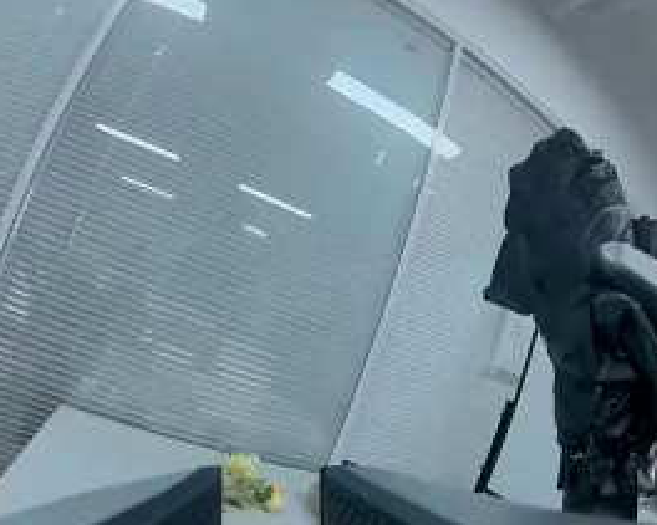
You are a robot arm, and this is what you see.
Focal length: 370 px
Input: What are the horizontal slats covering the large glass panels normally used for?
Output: Blocking light and giving privacy
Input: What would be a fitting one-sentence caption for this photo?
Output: A tilted view from a gripper shows a glass partition with blinds and a dark, bulky shape on the right.
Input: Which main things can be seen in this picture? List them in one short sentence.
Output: There are glass panels with blinds, light reflections, a bulky black object, a small yellowish item on a white surface, and two dark gripper fingers.
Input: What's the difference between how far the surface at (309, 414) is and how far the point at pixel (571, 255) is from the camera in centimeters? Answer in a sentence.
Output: My estimate is 86.0 cm.
